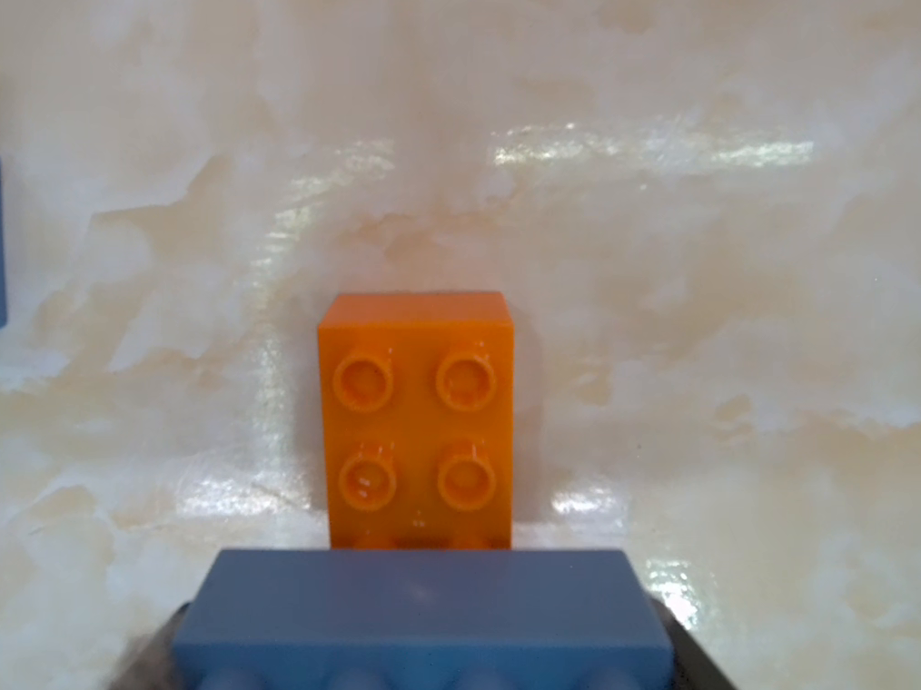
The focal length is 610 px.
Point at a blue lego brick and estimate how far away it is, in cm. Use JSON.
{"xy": [420, 615], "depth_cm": 8.0}
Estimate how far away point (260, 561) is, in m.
0.091
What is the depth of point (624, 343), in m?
0.117
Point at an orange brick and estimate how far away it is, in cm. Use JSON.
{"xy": [415, 417], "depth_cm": 10.1}
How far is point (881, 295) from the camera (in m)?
0.114
